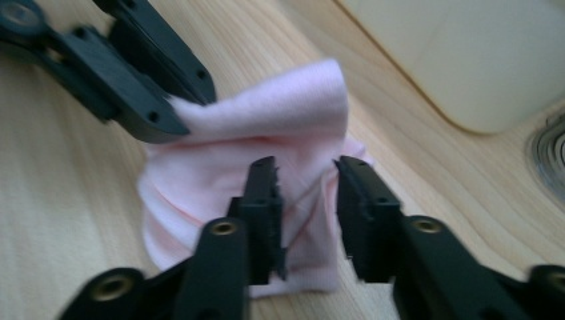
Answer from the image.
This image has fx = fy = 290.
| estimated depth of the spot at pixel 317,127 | 9.0 cm |
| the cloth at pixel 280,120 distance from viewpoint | 8.6 cm |
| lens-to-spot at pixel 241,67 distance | 16.9 cm |
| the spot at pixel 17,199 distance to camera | 11.7 cm |
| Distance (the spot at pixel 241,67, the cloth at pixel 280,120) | 9.6 cm |
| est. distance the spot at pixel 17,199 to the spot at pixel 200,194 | 8.2 cm |
